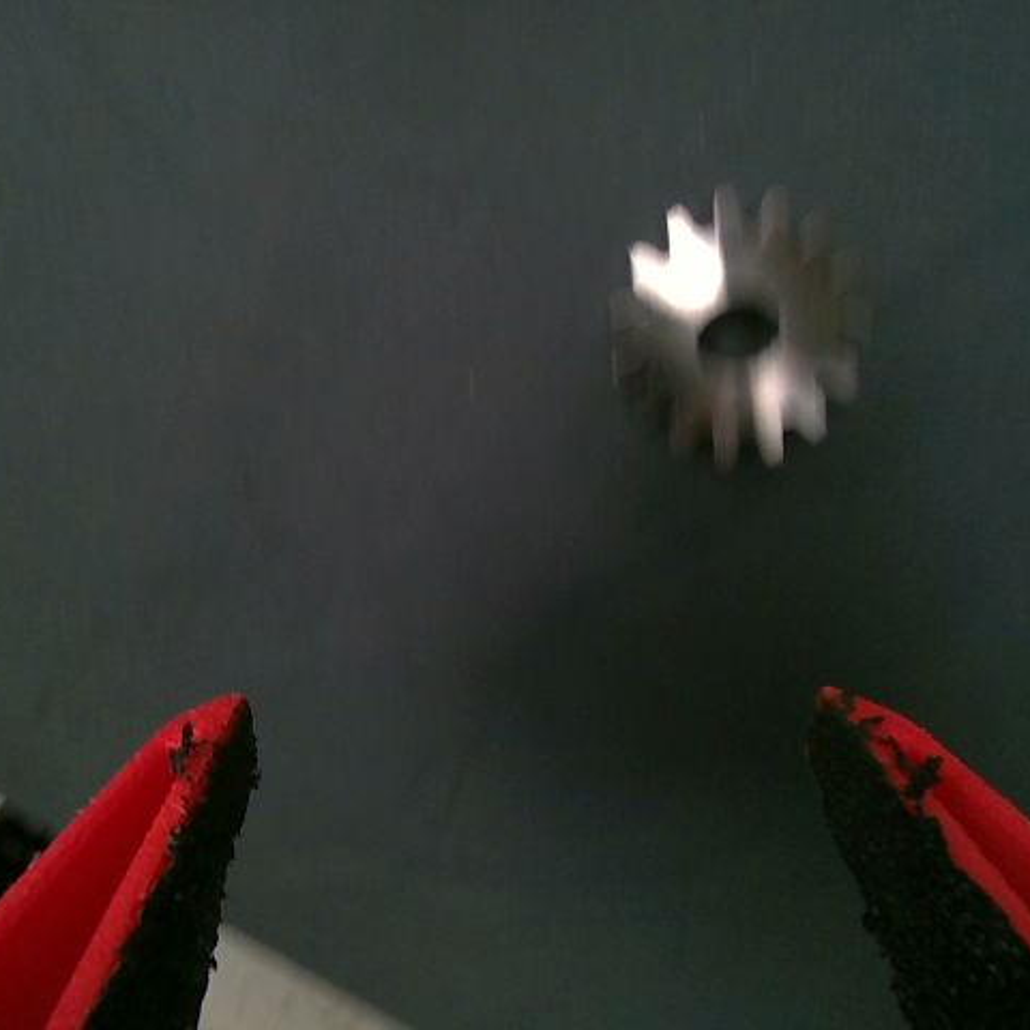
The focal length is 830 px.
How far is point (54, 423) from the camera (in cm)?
22.3
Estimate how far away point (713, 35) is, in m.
0.174
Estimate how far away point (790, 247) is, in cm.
18.3
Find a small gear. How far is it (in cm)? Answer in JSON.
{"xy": [741, 327], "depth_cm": 19.2}
